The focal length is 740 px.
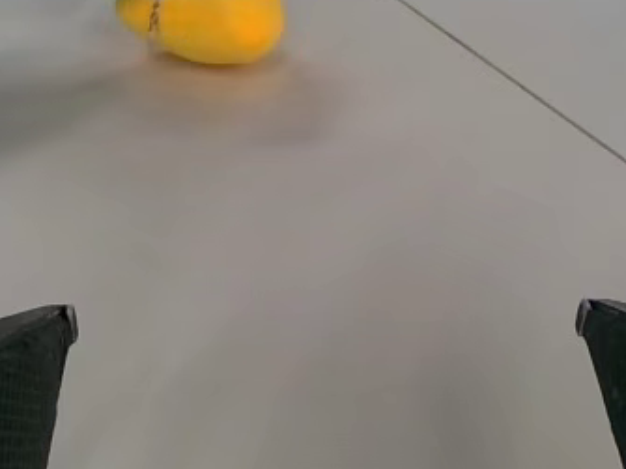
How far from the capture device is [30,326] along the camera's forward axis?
0.090 meters

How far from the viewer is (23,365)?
3.30 inches

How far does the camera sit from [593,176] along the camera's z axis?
0.385 meters

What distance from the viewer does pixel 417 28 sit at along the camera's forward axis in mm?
543

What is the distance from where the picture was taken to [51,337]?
9.6cm

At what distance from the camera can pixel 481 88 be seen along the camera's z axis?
466 mm
